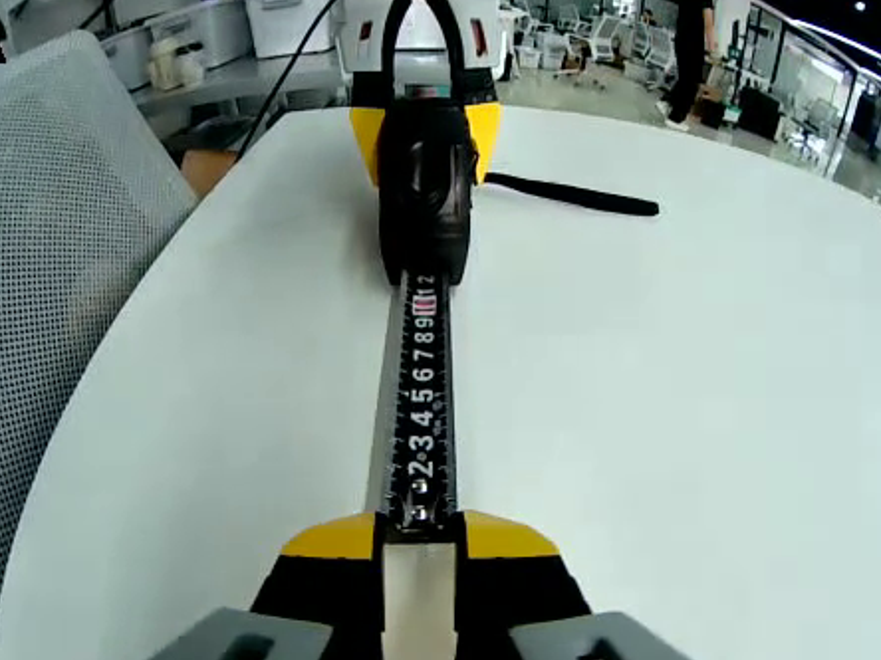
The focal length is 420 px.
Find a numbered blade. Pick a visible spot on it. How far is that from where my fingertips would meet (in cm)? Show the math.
Where the fingertips would meet: at (435, 511), depth ≈ 12.5 cm
Numbered blade: at (423, 446), depth ≈ 14.1 cm
Forward = object depth - fingertip depth = 14.1 - 12.5 = 1.6 cm
Right of the fingertips ≈ -0.4 cm
Down from the fingertips ≈ -1.7 cm
Distance = √(forward² + right² + down²) = √(1.6² + (-0.4)² + (-1.7)²) = 2.4 cm
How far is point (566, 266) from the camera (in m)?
0.24
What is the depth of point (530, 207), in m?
0.29
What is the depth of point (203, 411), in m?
0.17
